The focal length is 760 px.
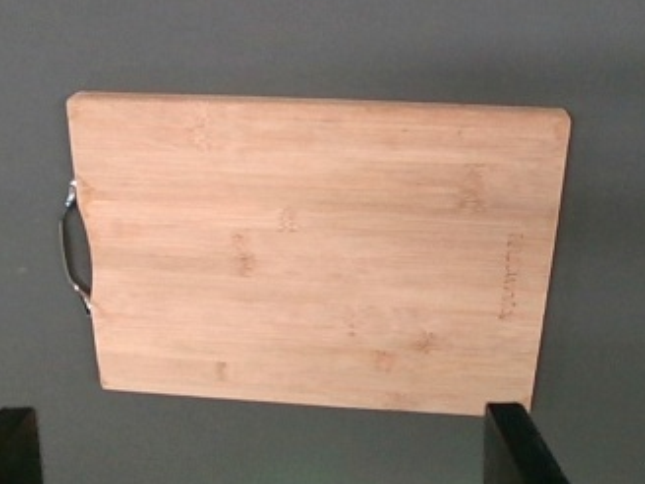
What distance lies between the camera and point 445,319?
553mm

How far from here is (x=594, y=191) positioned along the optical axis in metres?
0.51

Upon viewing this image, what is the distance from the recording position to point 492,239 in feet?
1.71

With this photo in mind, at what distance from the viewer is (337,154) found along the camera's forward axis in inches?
19.76

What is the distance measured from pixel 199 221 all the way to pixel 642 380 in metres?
0.34

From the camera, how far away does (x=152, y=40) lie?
490 millimetres

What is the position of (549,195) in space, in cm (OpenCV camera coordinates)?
(15.0, -3.1, 50.3)

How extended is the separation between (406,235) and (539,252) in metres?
0.09

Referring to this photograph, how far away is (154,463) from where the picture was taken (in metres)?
0.65

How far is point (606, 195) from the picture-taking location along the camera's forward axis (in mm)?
514

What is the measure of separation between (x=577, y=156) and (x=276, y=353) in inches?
10.14

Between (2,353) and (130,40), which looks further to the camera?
(2,353)

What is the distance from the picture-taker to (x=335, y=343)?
0.57 metres

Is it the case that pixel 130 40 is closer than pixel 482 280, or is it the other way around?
pixel 130 40

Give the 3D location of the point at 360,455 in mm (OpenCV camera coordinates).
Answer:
(31, 169, 630)

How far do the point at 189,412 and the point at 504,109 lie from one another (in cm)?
34.3

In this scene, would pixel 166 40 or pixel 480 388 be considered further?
pixel 480 388

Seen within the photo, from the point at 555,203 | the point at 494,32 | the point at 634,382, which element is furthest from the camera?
the point at 634,382

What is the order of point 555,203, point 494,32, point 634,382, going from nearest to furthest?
1. point 494,32
2. point 555,203
3. point 634,382

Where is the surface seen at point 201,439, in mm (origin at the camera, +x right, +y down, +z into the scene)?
(-99, 159, 637)

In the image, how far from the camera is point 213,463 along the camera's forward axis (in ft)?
2.12

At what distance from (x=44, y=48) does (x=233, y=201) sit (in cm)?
16.3

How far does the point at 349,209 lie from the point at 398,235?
0.04 metres
